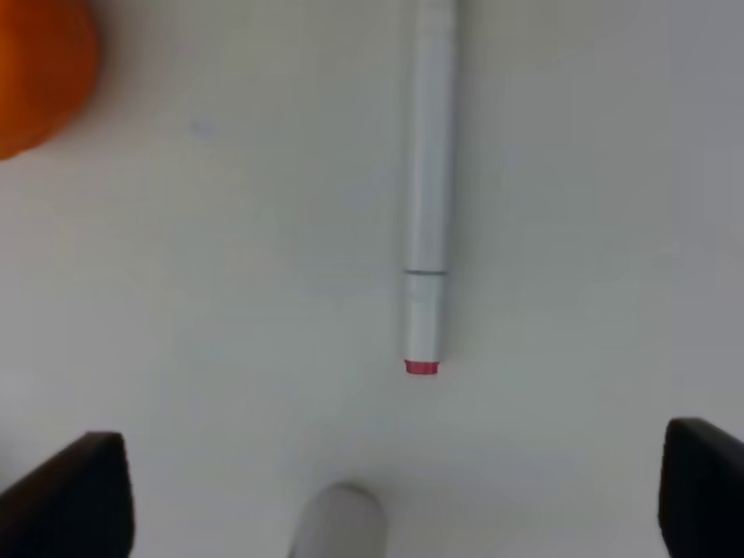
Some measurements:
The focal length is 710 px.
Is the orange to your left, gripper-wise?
Yep
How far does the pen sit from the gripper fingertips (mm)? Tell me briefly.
145 millimetres from the fingertips.
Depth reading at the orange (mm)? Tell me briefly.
Depth: 207 millimetres.
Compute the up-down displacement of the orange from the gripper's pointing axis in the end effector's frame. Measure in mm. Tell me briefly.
50 millimetres up in the wrist view.
